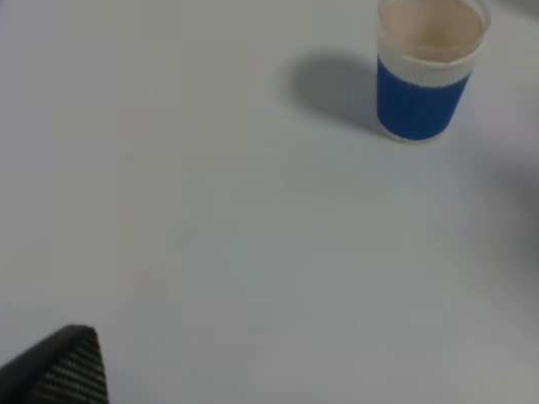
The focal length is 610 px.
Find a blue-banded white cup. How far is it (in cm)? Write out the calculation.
Position in the image: (424, 72)
Opposite edges: (378, 59), (474, 61)
Size in pixels = sqrt((474 - 378)^2 + (61 - 59)^2) = 96 px
Real size ≈ 5.5 cm
Distance from the camera = focal length * real size / size in pixels = 610 * 5.5 / 96 = 34.9 cm
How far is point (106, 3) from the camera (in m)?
0.502
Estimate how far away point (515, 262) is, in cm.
37.2
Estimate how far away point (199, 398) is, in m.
0.315
